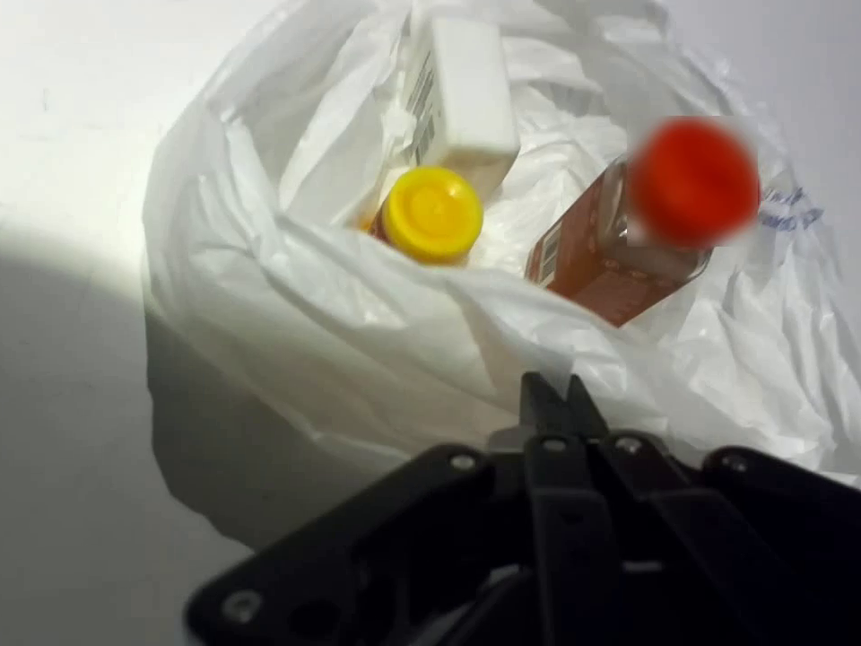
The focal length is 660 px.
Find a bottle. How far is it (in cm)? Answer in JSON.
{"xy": [669, 200], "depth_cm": 22.0}
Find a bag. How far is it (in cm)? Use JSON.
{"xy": [378, 344], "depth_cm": 17.6}
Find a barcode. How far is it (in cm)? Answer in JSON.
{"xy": [550, 257], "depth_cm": 27.8}
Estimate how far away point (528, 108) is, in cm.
32.3
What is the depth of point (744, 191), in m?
0.225
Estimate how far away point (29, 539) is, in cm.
22.0
